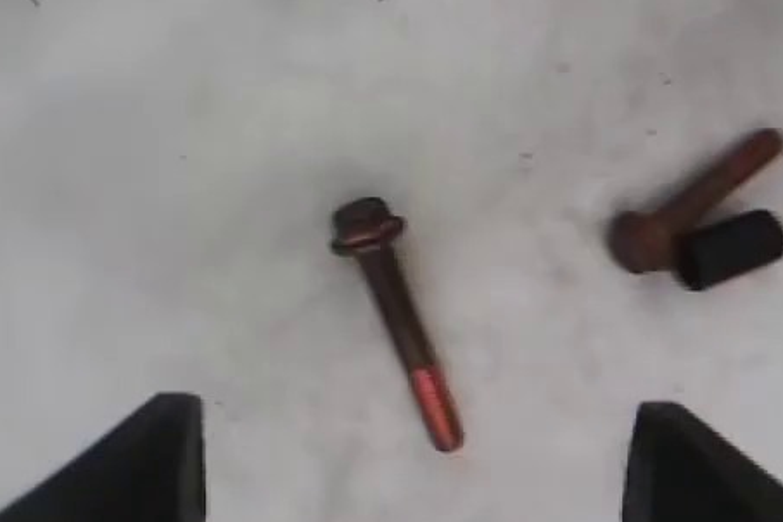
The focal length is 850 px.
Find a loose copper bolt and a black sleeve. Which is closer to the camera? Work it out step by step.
Loose copper bolt: pixel (398, 320), depth: about 22.9 cm
Black sleeve: pixel (728, 248), depth: about 25.7 cm
Compare the depths: 22.9 < 25.7
Closer to the camera: loose copper bolt
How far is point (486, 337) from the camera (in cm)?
24.9
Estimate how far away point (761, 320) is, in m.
0.286
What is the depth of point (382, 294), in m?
0.227
